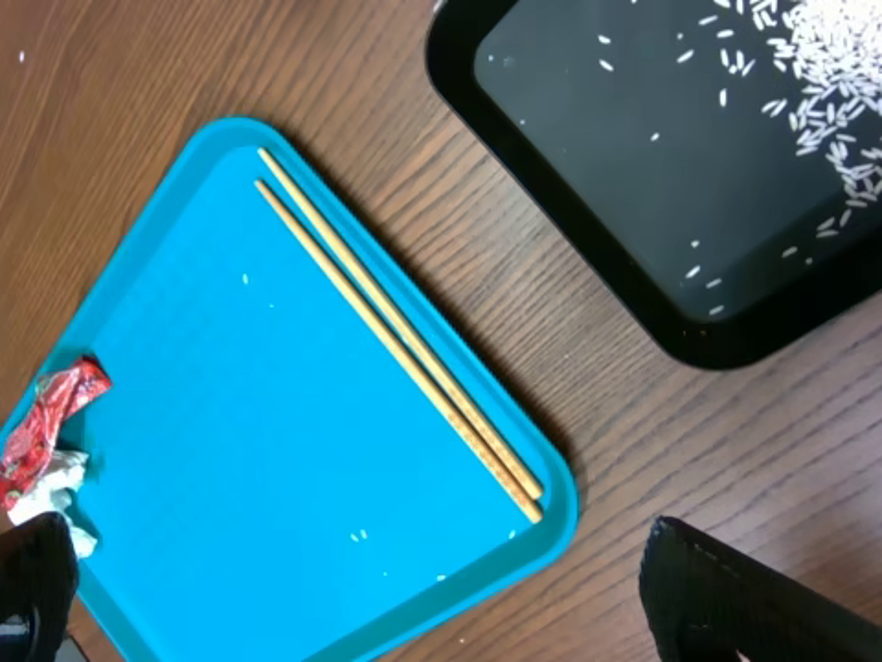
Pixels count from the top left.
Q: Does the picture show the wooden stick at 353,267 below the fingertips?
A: No.
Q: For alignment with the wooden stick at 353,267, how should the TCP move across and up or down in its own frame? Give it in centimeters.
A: To line the gripper up with the wooden stick at 353,267 in its own frame, it should move 0.2 cm left and 3.4 cm down.
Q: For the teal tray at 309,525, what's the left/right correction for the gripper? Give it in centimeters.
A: Seen from the wrist camera, the teal tray at 309,525 is offset from the fingertips by 3.1 cm left.
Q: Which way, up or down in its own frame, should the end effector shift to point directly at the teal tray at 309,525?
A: For pointing at the teal tray at 309,525, the required vertical shift in the end effector's frame is down.
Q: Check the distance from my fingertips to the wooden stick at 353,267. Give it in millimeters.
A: The wooden stick at 353,267 is located 242 mm from the end effector's fingertips.
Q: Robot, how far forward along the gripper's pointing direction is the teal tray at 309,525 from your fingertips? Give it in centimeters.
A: Along where the gripper points, the separation between its tips and the teal tray at 309,525 is 23.1 cm.
